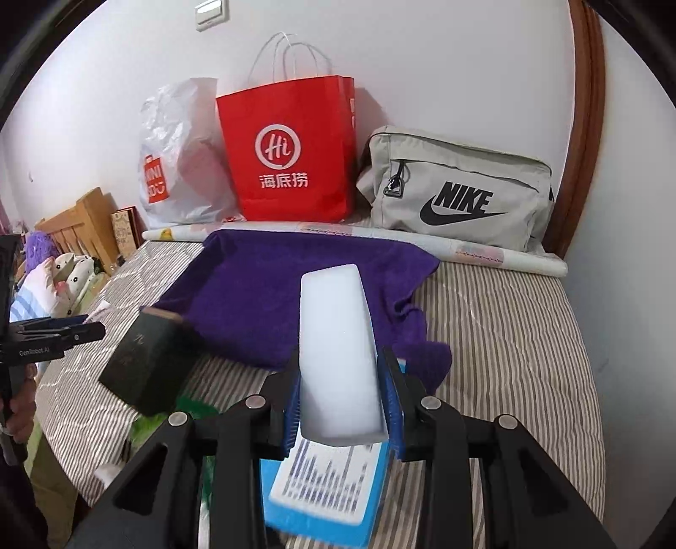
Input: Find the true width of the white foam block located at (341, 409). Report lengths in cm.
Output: About 3.3 centimetres, judging by the image.
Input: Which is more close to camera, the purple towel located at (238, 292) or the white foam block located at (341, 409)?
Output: The white foam block.
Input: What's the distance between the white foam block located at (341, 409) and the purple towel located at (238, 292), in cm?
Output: Somewhere around 30.4 centimetres.
